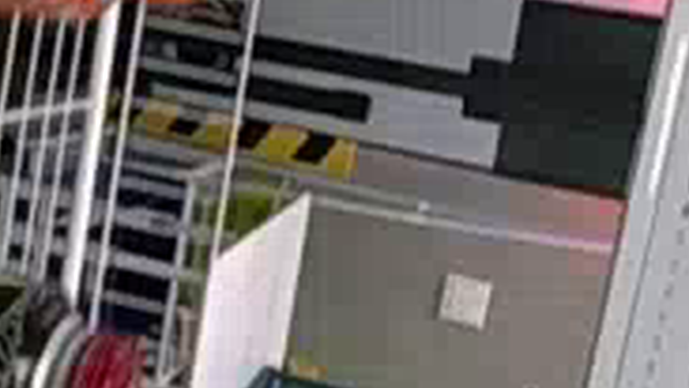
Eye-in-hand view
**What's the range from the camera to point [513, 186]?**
214.9 cm

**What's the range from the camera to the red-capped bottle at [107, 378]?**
33.6 cm

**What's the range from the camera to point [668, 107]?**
46.2 cm

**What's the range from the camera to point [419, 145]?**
222.5 cm

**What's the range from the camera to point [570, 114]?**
136.4 cm

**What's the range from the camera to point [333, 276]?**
230.0 cm

